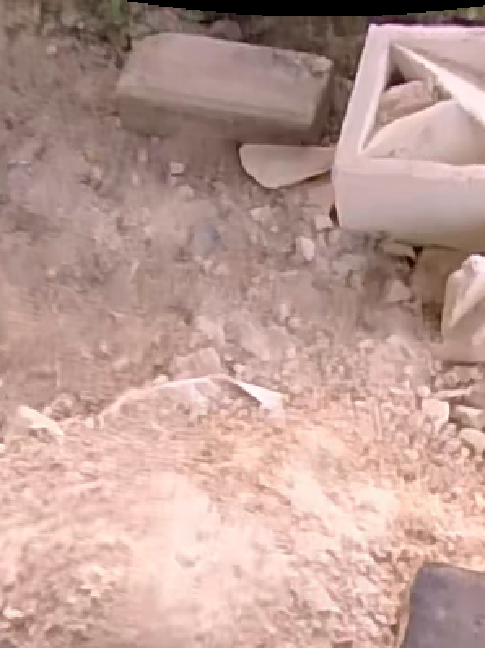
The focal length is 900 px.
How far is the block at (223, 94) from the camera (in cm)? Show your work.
Edge pixels: (118, 77), (330, 102)
True size: about 22.3 cm
Size in pixels = sqrt((330 - 118)^2 + (102 - 77)^2) = 213 px
Depth = focal length * true size / size in pixels = 900 * 22.3 / 213 = 94.2 cm
